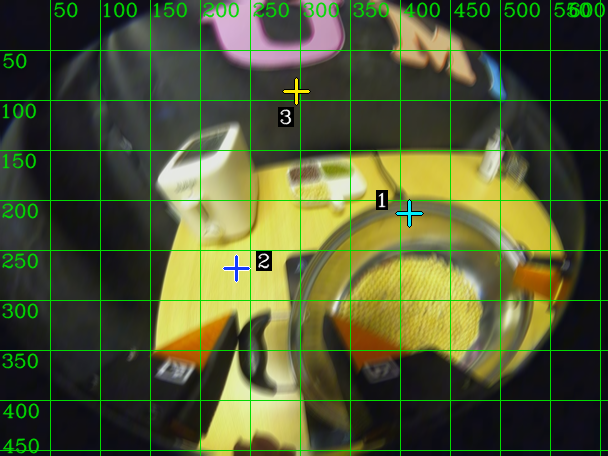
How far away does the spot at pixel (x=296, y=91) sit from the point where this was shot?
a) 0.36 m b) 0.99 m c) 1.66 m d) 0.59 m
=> a) 0.36 m
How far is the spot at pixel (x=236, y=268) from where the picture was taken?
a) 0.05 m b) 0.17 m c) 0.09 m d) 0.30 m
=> d) 0.30 m
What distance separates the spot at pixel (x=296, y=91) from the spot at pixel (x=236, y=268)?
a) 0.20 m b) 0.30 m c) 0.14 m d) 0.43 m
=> d) 0.43 m
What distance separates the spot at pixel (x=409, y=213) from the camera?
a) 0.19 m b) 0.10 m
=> a) 0.19 m
